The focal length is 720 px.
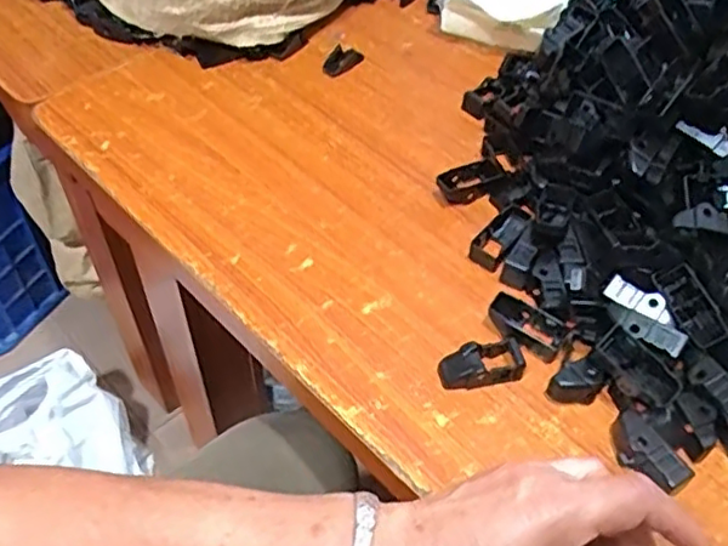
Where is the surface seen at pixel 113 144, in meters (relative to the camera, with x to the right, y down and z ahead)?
(-0.196, -0.100, 0.566)

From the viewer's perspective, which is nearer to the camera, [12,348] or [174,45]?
[174,45]

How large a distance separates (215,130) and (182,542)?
1.166ft

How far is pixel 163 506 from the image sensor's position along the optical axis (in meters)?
0.326

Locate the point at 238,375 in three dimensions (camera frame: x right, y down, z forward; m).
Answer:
(-0.136, 0.111, 0.784)

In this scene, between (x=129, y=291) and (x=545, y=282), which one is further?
(x=129, y=291)

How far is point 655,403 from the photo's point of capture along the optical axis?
419mm

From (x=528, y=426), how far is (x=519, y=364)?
0.037m

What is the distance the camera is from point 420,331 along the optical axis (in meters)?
0.467

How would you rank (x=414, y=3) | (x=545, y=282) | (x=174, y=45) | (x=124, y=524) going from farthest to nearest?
(x=414, y=3) > (x=174, y=45) > (x=545, y=282) > (x=124, y=524)

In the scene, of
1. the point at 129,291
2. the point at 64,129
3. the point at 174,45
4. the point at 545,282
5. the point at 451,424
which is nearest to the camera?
the point at 451,424

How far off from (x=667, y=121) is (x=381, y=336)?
0.246 m

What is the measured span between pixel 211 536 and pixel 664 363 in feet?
0.894

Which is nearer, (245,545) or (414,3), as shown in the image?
(245,545)

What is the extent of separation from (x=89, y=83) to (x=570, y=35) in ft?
1.307

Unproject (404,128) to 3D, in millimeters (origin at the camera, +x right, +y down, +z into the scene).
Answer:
(33, -119, 594)

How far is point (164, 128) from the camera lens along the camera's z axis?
58.5cm

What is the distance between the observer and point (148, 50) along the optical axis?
2.110ft

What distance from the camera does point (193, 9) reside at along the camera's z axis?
1.981 ft

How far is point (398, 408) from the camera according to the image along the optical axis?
42.9 centimetres

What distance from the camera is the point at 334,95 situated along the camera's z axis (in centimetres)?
62.4

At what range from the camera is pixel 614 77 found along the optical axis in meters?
0.516

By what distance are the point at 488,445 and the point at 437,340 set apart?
78 mm
